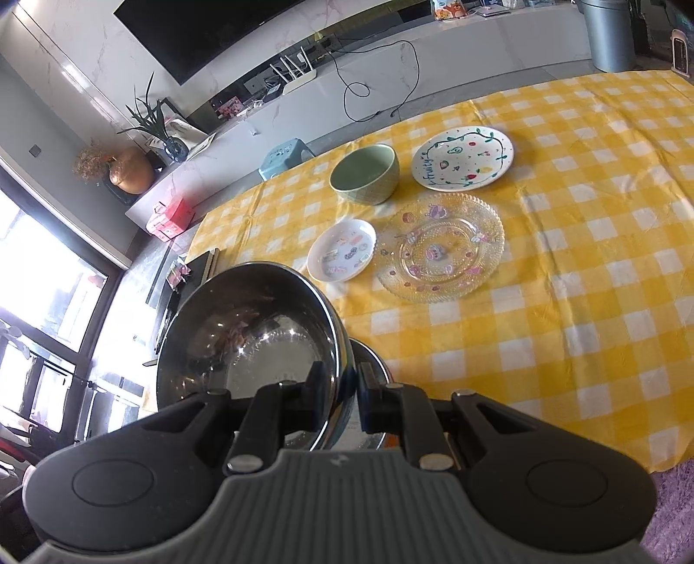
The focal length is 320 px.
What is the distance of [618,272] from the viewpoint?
232 millimetres

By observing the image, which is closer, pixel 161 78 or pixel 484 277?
pixel 484 277

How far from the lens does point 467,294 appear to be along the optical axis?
31.2 centimetres

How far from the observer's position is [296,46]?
1.384 metres

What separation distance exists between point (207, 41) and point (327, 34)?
2.143ft

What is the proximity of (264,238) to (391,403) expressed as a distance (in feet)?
1.627

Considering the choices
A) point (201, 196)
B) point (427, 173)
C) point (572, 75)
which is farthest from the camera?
point (201, 196)

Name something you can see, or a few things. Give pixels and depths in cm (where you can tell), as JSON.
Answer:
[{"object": "clear glass plate", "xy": [443, 248]}, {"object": "small white plate", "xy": [342, 250], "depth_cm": 43.1}, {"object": "green bowl", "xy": [364, 174]}, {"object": "white patterned plate", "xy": [463, 157], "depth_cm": 40.7}, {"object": "purple rug", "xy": [668, 511]}]

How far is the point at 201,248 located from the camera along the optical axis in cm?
67.1

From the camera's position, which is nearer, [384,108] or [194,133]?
[384,108]

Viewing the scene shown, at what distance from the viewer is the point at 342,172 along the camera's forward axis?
0.456 metres

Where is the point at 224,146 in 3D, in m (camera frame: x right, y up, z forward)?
(-0.679, 0.846, 1.667)

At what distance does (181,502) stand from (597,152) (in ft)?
1.647

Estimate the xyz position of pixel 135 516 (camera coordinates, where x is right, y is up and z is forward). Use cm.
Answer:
(-3.4, -3.7, 3.6)

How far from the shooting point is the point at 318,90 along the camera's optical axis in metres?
1.387

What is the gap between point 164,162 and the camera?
198.4cm

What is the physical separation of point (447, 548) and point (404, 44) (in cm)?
164.6

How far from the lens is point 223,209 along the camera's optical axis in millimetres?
717
